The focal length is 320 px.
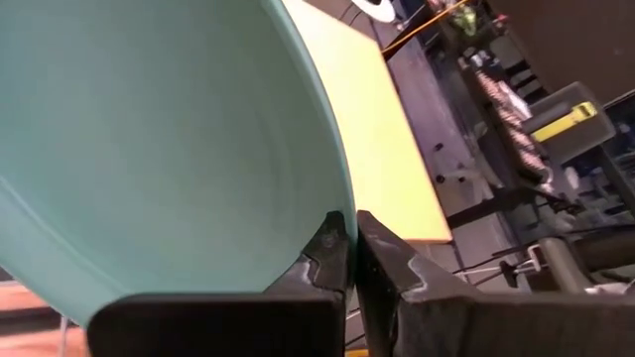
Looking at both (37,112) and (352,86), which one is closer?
(37,112)

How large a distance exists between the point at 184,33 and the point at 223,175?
5.6 cm

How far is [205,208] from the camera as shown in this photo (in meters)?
0.15

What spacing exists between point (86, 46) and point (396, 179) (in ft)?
2.42

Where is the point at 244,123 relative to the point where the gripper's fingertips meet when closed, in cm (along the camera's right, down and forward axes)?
(-3.7, -3.9, 1.1)

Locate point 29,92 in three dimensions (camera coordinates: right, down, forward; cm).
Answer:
(-12.2, -3.6, 13.6)

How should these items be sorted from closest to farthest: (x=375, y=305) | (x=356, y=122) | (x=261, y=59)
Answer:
(x=375, y=305), (x=261, y=59), (x=356, y=122)

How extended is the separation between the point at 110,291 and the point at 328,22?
1.00m

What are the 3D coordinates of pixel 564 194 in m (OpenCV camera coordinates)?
(1.195, 0.085, 1.540)

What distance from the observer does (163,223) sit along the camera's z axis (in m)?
0.16

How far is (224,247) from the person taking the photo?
154 millimetres

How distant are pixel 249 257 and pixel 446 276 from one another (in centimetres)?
10.5

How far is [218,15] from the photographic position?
0.10 m

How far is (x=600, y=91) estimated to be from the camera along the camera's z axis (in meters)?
2.28

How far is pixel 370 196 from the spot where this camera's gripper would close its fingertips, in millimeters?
602

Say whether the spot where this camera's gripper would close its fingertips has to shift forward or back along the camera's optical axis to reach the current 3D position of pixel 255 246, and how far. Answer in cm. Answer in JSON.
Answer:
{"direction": "forward", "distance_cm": 3.8}

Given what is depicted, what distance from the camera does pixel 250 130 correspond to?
12.1 cm

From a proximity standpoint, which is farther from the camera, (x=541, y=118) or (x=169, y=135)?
(x=541, y=118)

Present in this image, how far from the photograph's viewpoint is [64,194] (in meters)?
0.16

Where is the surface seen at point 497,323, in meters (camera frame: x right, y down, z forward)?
(0.020, 0.016, 0.035)

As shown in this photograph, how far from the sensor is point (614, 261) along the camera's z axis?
446mm

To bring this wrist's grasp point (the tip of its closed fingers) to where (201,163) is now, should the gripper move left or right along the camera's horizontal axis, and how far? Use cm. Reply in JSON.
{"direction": "left", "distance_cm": 5.9}

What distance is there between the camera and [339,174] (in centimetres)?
9.6

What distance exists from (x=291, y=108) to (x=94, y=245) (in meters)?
0.14

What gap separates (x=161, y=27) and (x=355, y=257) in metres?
0.10

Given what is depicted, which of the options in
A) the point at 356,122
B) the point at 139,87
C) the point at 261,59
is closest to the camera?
the point at 261,59
